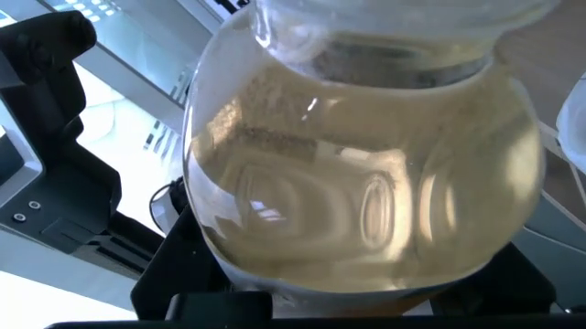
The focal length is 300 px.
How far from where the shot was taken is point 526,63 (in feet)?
2.026

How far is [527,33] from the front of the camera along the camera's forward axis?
2.169 ft

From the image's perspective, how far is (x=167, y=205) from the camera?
19.82 inches

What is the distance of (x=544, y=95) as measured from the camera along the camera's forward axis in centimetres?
54.9

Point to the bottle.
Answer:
[367, 174]
